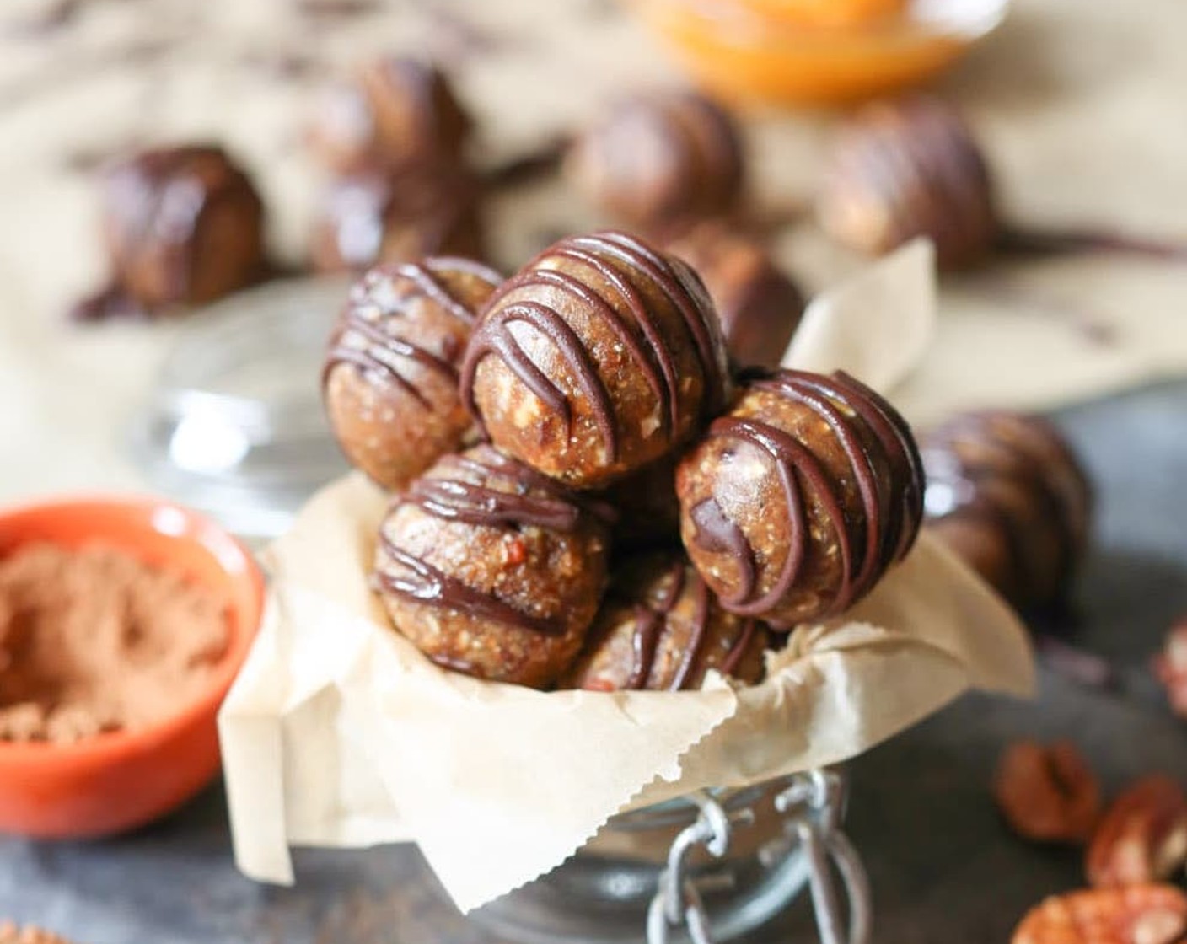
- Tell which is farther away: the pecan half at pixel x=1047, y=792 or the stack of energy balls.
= pecan half
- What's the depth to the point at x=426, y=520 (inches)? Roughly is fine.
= 12
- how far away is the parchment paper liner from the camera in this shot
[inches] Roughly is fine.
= 12
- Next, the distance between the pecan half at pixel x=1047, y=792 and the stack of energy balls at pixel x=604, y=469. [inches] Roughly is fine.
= 5
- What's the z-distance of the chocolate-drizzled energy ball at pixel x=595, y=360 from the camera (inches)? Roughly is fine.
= 12
